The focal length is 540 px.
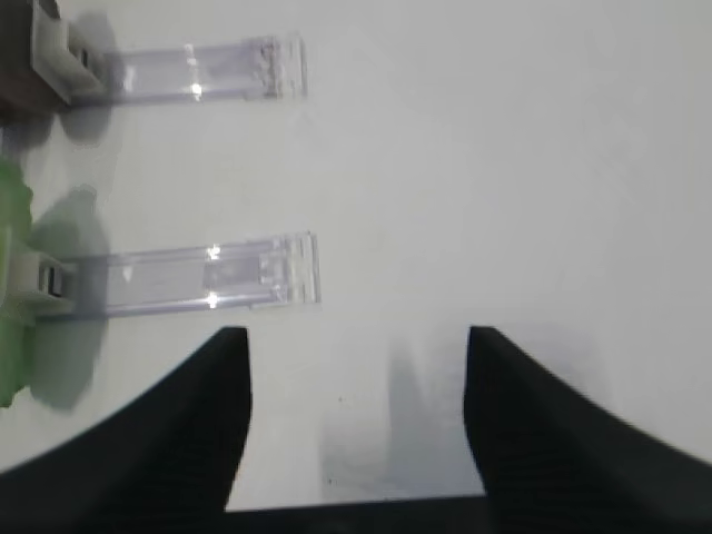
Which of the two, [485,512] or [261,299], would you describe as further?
[261,299]

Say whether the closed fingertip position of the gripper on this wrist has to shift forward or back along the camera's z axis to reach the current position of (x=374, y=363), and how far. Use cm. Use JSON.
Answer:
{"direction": "forward", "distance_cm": 16.5}

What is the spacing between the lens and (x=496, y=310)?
0.295m

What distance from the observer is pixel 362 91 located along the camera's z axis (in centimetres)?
32.9

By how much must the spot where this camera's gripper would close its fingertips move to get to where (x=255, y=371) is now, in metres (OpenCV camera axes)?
(-0.054, 0.039, 0.165)

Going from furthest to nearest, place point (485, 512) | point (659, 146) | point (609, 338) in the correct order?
point (659, 146) > point (609, 338) > point (485, 512)

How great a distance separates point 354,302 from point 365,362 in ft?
0.107

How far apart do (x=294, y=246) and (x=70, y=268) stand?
0.122 m

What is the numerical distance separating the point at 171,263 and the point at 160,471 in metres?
0.247

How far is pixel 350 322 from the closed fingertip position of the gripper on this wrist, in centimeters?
17.2

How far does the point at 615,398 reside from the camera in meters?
0.282

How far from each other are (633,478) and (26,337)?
305mm

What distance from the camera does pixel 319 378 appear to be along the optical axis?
286mm

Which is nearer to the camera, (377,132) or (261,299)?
(261,299)

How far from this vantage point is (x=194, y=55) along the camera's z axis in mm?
335

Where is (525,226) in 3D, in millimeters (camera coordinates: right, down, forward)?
(94, -13, 307)

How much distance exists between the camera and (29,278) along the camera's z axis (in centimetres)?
25.8

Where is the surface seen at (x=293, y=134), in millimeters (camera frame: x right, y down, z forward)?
(-39, -69, 323)

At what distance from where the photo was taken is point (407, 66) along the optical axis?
333mm

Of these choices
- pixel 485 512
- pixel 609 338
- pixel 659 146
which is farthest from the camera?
pixel 659 146

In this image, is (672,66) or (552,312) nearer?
(552,312)

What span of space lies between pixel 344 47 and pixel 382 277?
0.147m

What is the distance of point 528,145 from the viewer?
0.319 meters

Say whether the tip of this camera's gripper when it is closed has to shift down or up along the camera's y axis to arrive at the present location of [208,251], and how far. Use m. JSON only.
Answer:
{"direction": "up", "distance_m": 0.024}

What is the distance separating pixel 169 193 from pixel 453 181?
6.44 inches

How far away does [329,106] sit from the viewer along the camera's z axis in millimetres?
327

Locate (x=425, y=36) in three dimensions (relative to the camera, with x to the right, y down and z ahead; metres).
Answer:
(0.041, -0.133, 0.338)
